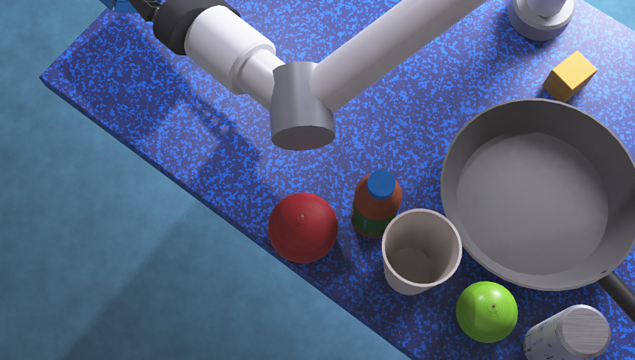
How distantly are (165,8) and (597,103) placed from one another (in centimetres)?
56.2

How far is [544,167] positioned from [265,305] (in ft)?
2.444

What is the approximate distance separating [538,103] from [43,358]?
1078mm

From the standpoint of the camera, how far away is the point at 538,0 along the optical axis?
0.942 m

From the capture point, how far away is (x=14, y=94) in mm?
1657

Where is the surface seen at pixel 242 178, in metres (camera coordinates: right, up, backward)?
(-0.093, 0.002, -0.924)

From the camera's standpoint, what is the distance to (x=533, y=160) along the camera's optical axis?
0.930m

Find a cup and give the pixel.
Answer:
(420, 250)

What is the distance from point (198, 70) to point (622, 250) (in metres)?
0.570

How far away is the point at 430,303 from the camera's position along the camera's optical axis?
0.872 metres

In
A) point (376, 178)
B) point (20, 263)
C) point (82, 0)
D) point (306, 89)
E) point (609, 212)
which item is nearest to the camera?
point (306, 89)

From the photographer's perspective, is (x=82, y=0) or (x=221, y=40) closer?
(x=221, y=40)

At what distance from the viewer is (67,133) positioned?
1.626 metres

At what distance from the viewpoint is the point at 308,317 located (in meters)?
1.494

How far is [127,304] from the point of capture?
150.1cm

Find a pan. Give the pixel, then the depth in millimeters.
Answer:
[543, 196], 914 millimeters

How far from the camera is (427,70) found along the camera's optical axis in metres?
0.976

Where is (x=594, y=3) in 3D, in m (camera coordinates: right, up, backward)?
(0.654, 0.416, -1.747)

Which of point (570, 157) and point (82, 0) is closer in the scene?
point (570, 157)
